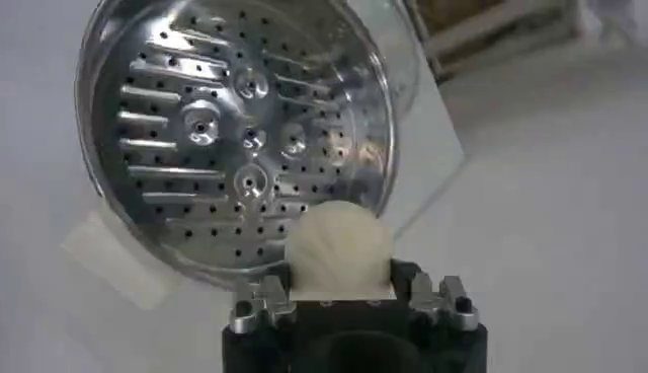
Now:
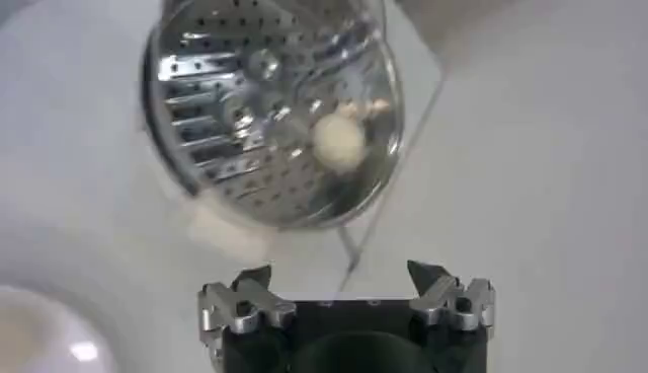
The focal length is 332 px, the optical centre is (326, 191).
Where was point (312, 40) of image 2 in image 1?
[317, 74]
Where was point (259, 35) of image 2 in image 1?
[258, 56]
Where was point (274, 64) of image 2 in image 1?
[263, 88]
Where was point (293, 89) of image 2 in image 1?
[277, 120]
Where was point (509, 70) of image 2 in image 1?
[533, 170]
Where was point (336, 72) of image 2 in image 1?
[333, 116]
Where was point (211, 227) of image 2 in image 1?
[96, 246]
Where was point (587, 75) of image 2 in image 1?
[620, 199]
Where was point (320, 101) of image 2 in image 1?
[307, 144]
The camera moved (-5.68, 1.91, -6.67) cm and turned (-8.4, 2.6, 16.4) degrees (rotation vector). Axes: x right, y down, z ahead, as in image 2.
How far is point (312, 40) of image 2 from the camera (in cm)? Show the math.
Same point in image 1: (317, 74)
Lens distortion: small
Corrected for the turn = (317, 74) rotated by (8.4, -2.6, -16.4) degrees = (259, 26)
Shift in x = 259 - 312 = -53 px
Pixels from centre = 259 - 326 = -67 px
Depth = (focal length · move right - pixels from centre · move ahead) / shift = (332 · (-5.68) - (-67) · (-6.67)) / (-53) = (-1885.76 - 446.89) / (-53) = -2332.65 / (-53) = 44.0 cm
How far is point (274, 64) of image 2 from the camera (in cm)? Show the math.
Same point in image 1: (263, 88)
Lens distortion: small
Corrected for the turn = (263, 88) rotated by (8.4, -2.6, -16.4) degrees = (208, 57)
Shift in x = 208 - 274 = -66 px
Pixels from centre = 208 - 326 = -118 px
Depth = (focal length · move right - pixels from centre · move ahead) / shift = (332 · (-5.68) - (-118) · (-6.67)) / (-66) = (-1885.76 - 787.06) / (-66) = -2672.82 / (-66) = 40.5 cm
